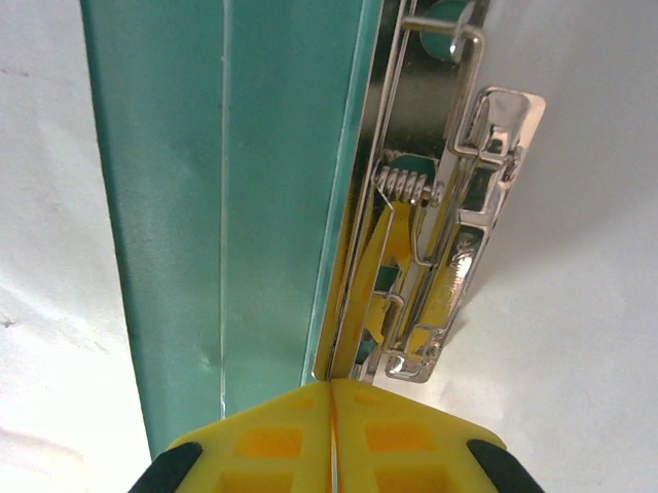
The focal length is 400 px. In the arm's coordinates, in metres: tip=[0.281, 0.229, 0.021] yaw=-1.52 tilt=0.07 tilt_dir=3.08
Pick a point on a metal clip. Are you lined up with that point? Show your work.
Metal clip: at (452, 205)
Spot straight below the gripper: (334, 378)
Gap right in the image ≈ 0.022 m
Gap up in the image ≈ 0.047 m
Image right, in the arm's axes = (cos(yaw), sin(yaw)) = (cos(-1.52), sin(-1.52)) = (0.051, -0.999)
Image up, in the arm's axes = (-sin(yaw), cos(yaw)) = (0.999, 0.051)
Move = gap right × image right + gap up × image up = 0.022 × (0.051, -0.999) + 0.047 × (0.999, 0.051) = (0.048, -0.020) m
Target = tip + move = (0.281, 0.229) + (0.048, -0.020) = (0.329, 0.209) m
Length of the move = √(0.048² + (-0.020)²) = 0.052 m
Lined up (within 0.02 m)? 0.052 ≥ 0.02, so no
